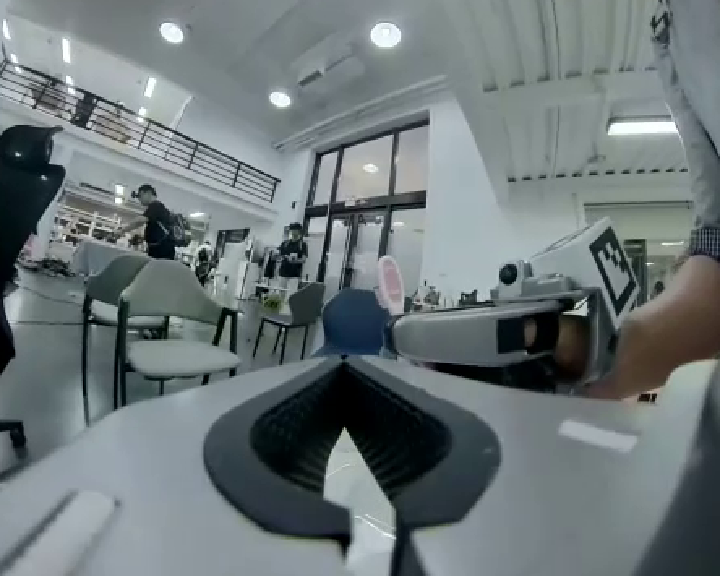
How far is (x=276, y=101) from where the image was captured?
14.605ft

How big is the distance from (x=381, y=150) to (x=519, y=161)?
3.319m

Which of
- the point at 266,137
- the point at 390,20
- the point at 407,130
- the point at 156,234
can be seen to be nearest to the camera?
the point at 156,234

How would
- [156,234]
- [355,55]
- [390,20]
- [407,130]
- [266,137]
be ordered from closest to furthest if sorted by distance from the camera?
[156,234]
[390,20]
[355,55]
[407,130]
[266,137]

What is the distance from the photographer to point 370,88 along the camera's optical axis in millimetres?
4377

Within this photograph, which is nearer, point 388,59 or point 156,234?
point 156,234

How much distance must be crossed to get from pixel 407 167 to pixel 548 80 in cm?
351.5

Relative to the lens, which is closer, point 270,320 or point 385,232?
point 270,320

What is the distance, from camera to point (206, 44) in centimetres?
306.3

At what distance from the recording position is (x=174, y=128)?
13.791ft

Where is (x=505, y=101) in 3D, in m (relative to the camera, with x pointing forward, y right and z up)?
(1.549, 1.294, 1.522)

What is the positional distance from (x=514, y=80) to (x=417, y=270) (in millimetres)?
3332

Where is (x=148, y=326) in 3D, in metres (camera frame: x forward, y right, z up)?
(1.087, -1.139, -0.266)

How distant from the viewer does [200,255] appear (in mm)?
6241

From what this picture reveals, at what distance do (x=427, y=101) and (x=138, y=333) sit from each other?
5932 mm

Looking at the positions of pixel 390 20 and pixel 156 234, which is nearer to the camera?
pixel 156 234

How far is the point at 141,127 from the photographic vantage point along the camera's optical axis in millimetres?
3378

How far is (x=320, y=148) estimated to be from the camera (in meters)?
5.880

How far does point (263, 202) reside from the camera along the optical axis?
19.914ft

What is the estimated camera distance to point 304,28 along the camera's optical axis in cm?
298.4

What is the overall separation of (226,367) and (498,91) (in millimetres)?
2695

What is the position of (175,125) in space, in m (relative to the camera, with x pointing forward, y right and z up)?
(4.140, -4.510, 3.768)

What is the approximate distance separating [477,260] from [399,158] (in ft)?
9.240
